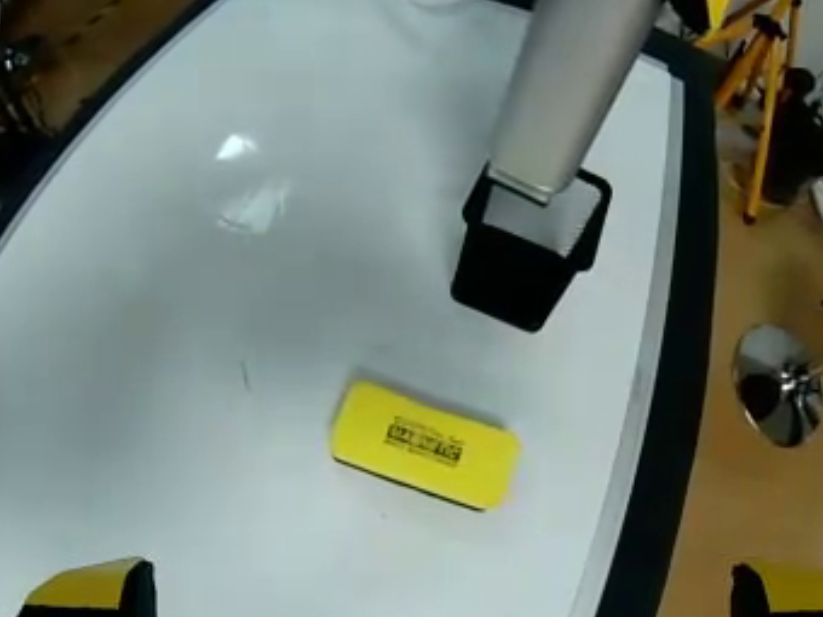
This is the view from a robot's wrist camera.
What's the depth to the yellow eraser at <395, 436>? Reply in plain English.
The estimated depth of the yellow eraser at <395, 436> from the camera is 29.9 cm.
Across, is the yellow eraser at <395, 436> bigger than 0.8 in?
yes
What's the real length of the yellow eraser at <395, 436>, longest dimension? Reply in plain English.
Judging from the image, the yellow eraser at <395, 436> is about 10.9 cm long.
